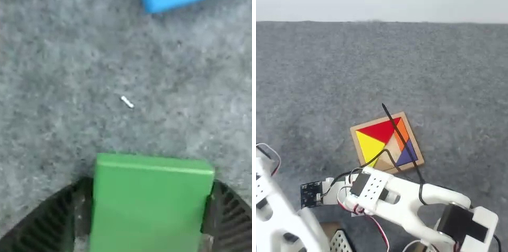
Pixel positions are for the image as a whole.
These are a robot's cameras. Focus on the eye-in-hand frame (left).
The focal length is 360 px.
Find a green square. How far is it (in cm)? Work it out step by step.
Pixel: (149, 209)
Opposite edges: (93, 208), (204, 214)
Apparent size = √((204 − 93)² + (214 − 208)²) = 111 px
Physical size ≈ 3.6 cm
Depth = focal length × physical size ÷ apparent size = 360 × 3.6 ÷ 111 = 11.7 cm
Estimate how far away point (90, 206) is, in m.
0.117
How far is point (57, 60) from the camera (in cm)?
11.1
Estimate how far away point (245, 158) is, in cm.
12.6
